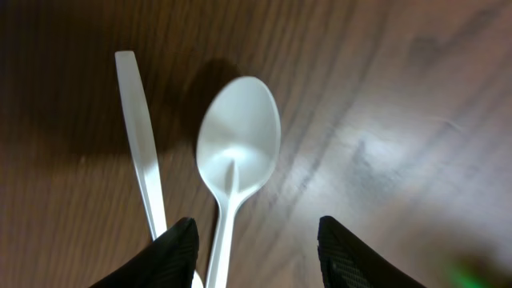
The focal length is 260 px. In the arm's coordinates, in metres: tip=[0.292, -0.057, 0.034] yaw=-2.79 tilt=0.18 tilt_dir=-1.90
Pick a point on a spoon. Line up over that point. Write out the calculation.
Spoon: at (138, 121)
Where the gripper would land: (244, 185)
Error right in the image: about -0.051 m
Error up in the image: about 0.036 m
Image right, in the arm's axes = (cos(yaw), sin(yaw)) = (cos(-2.79), sin(-2.79)) = (-0.939, -0.344)
Image up, in the arm's axes = (-sin(yaw), cos(yaw)) = (0.344, -0.939)
Move = error right * image right + error up * image up = -0.051 * (-0.939, -0.344) + 0.036 * (0.344, -0.939) = (0.060, -0.016) m
Target = tip + move = (0.292, -0.057) + (0.060, -0.016) = (0.352, -0.073) m
Length of the move = sqrt(0.060^2 + (-0.016)^2) = 0.062 m
Lined up before the move (within 0.02 m)? 0.062 >= 0.02, so no
